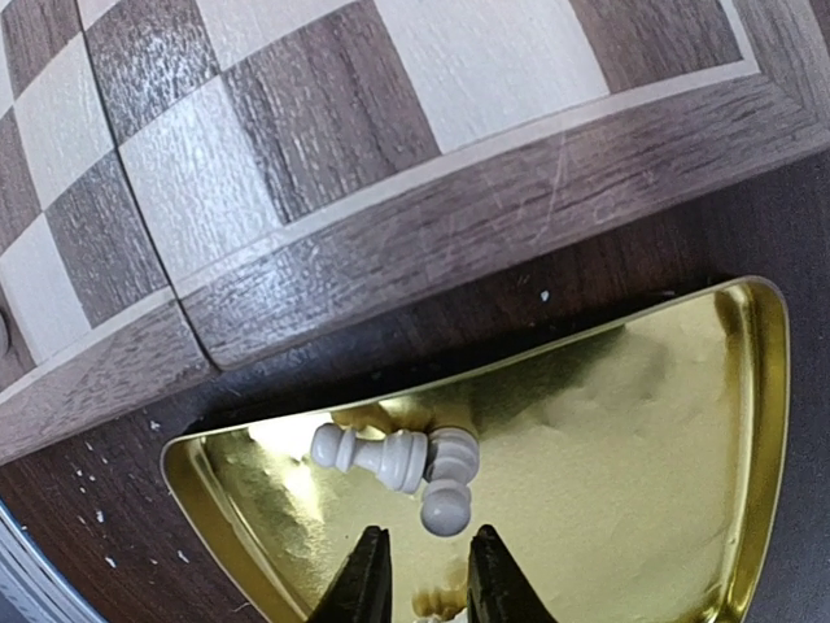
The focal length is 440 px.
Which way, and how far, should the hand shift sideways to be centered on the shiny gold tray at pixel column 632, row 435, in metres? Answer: Best guess: 0.056 metres right.
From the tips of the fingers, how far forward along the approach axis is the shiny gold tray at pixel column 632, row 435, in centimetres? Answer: That'd be 2.3 centimetres.
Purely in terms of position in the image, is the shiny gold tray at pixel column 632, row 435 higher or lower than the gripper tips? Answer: In the image, the shiny gold tray at pixel column 632, row 435 appears higher than the gripper tips.
